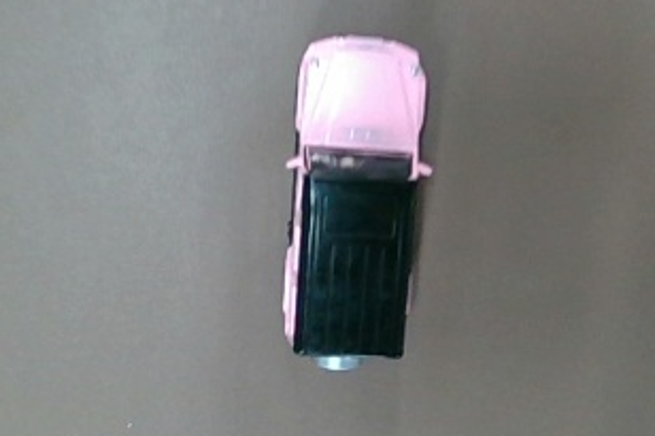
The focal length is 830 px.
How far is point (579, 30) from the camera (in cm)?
35.3
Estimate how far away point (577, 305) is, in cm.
36.9
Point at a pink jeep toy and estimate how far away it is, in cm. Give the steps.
Location: (358, 164)
Endpoints: (293, 201), (414, 205)
Apparent span = √((414 − 293)² + (205 − 201)²) = 121 px
Actual span ≈ 4.6 cm
Distance from the camera = focal length × actual span / apparent span = 830 × 4.6 / 121 = 31.6 cm
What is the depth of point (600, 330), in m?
0.372
